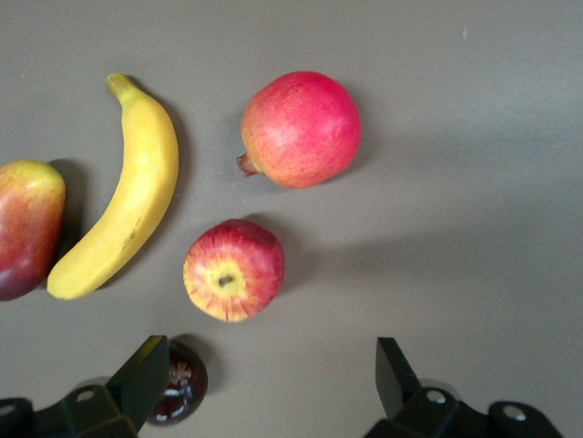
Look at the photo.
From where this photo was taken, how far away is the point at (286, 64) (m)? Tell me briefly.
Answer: Looks like 0.27 meters.
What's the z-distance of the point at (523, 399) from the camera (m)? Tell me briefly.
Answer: Approximately 0.29 meters.
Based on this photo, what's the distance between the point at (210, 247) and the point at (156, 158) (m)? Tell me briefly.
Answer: Around 0.08 meters.
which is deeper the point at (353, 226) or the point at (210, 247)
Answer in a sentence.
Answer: The point at (353, 226) sits farther back.
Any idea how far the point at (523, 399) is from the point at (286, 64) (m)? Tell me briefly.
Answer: About 0.33 meters, straight-line.
